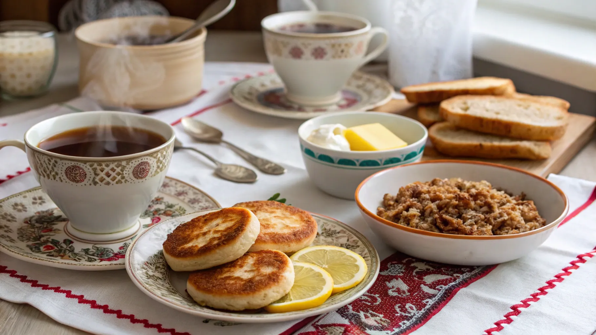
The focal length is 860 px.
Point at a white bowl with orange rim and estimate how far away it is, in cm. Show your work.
Location: (452, 242)
Opposite edges: (359, 206), (564, 215)
Apparent size = √((564 - 359)² + (215 - 206)²) = 205 px
Actual size ≈ 16.3 cm
Distance = focal length × actual size / apparent size = 860 × 16.3 / 205 = 68.4 cm
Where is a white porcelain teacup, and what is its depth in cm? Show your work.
Location: (317, 53)
Opposite edges: (267, 56), (386, 46)
Apparent size = √((386 - 267)² + (56 - 46)²) = 119 px
Actual size ≈ 13.3 cm
Distance = focal length × actual size / apparent size = 860 × 13.3 / 119 = 96.1 cm
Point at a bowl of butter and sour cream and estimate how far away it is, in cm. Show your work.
Location: (357, 147)
Opposite edges: (303, 159), (427, 133)
Apparent size = √((427 - 303)² + (159 - 133)²) = 127 px
Actual size ≈ 11.3 cm
Distance = focal length × actual size / apparent size = 860 × 11.3 / 127 = 76.5 cm
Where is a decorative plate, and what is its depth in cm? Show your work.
Location: (176, 281)
Opposite edges: (128, 274), (378, 269)
Apparent size = √((378 - 128)² + (274 - 269)²) = 250 px
Actual size ≈ 18.1 cm
Distance = focal length × actual size / apparent size = 860 × 18.1 / 250 = 62.3 cm
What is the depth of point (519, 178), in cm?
73.4
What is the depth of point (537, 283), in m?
0.653
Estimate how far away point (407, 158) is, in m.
0.765
